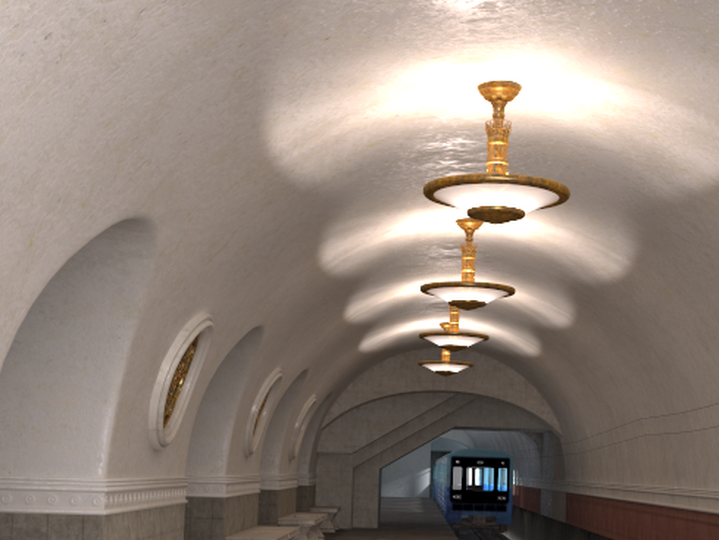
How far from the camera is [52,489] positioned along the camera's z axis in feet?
30.9

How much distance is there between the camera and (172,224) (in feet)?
28.7

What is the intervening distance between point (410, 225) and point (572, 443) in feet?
45.2

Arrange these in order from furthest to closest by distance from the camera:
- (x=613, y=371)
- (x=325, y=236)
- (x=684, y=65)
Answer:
(x=613, y=371) → (x=325, y=236) → (x=684, y=65)

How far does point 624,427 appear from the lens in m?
19.7

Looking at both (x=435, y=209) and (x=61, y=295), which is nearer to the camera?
(x=61, y=295)

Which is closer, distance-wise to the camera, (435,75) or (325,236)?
(435,75)

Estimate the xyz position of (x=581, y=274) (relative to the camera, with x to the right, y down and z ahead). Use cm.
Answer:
(259, 5, 1509)

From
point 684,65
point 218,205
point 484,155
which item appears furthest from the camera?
point 484,155

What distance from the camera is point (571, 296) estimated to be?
1667cm

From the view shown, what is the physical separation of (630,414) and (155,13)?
14120 millimetres

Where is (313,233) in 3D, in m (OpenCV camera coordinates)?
(-0.42, -0.33, 12.24)

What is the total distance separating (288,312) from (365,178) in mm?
4093

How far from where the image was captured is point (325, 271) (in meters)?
14.4

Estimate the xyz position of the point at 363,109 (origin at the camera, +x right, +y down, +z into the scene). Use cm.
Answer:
(4, -110, 915)

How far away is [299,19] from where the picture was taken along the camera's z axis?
708 centimetres

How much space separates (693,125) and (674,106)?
0.86 ft

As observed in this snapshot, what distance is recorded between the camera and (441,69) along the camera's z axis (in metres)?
8.64

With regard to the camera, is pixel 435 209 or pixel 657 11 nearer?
pixel 657 11

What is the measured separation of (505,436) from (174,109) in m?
37.0

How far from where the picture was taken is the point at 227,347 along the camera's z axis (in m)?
13.1

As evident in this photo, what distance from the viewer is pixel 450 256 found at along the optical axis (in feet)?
53.0

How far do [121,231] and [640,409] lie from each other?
436 inches
